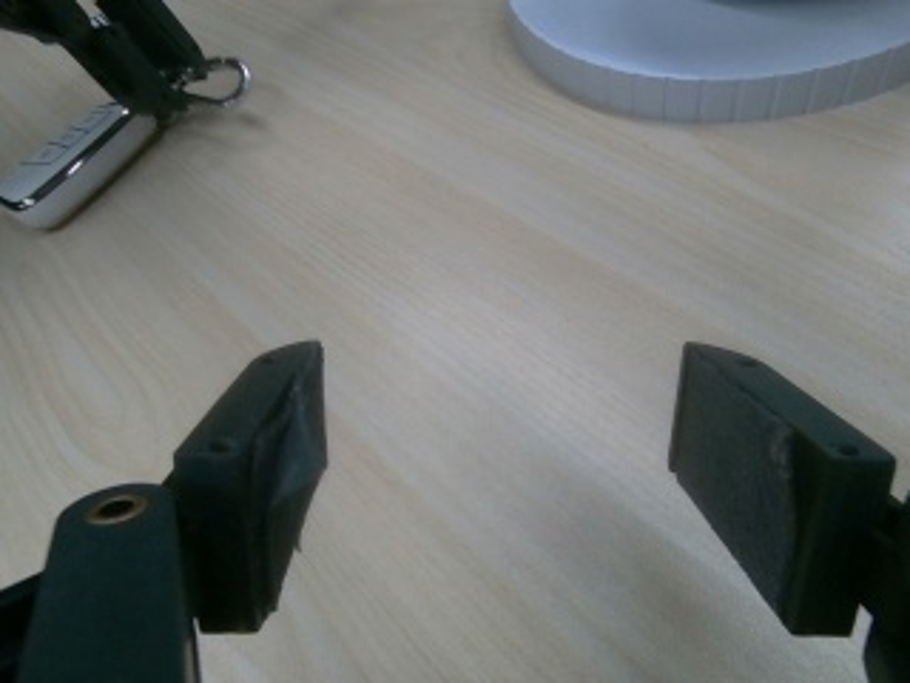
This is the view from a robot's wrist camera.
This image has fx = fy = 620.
the car key fob at <46, 189> depth from viewpoint = 9 inches.
